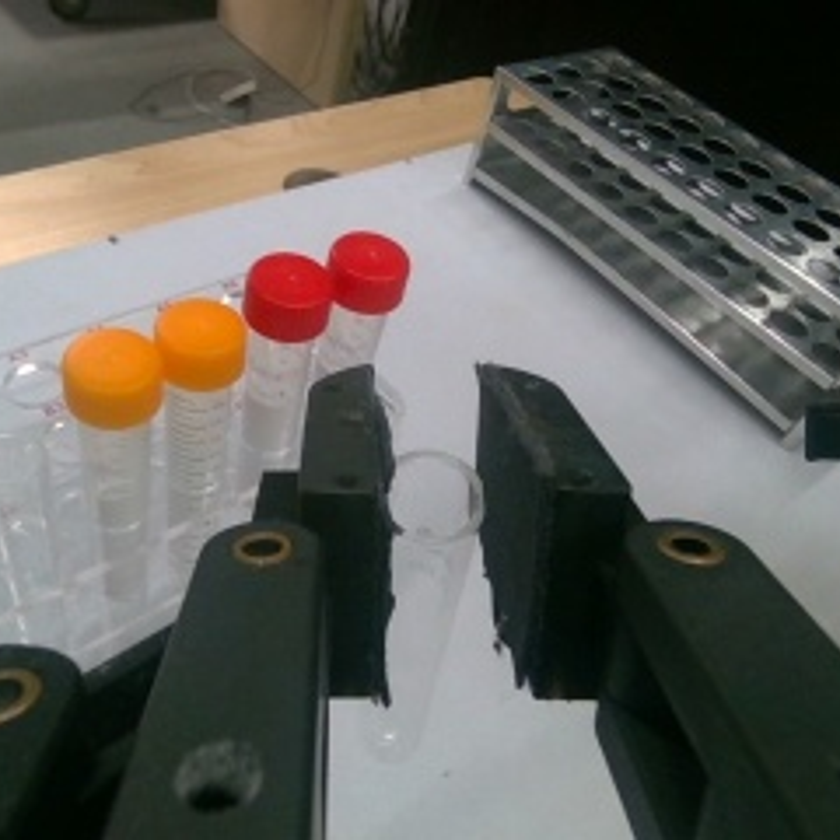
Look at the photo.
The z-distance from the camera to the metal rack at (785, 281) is 37.1 cm.
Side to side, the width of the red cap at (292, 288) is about 2.0 cm.
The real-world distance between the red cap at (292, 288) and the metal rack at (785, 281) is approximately 30.1 cm.
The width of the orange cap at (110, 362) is 1.9 cm.
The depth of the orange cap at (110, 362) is 15.8 cm.
